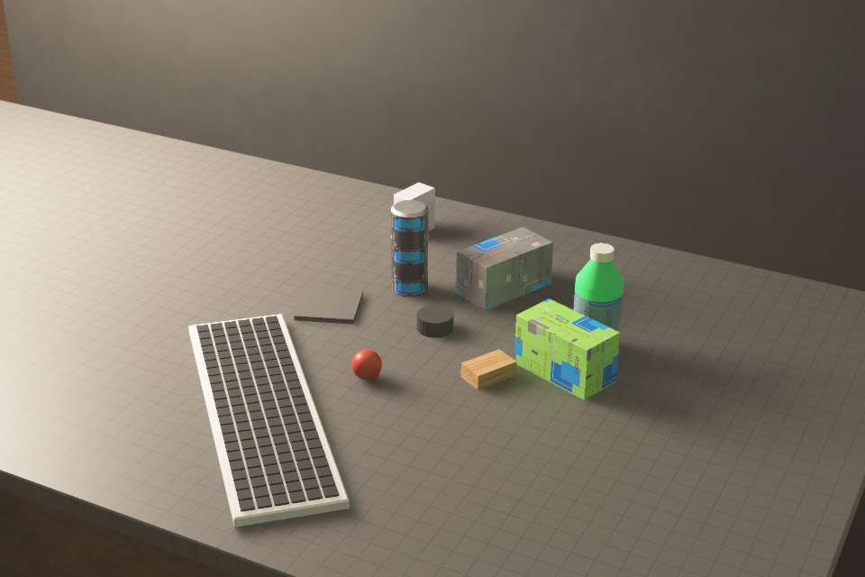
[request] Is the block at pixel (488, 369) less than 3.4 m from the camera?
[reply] Yes.
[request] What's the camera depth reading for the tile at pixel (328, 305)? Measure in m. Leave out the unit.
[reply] 1.91
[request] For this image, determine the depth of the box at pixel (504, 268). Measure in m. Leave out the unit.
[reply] 1.91
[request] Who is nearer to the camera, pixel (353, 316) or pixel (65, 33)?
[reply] pixel (353, 316)
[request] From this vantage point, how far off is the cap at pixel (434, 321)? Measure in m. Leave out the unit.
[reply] 1.84
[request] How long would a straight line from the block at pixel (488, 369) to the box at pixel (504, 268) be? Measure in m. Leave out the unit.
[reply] 0.21
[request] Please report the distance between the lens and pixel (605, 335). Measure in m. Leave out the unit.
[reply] 1.71
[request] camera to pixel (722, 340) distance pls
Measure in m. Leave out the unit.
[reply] 1.85
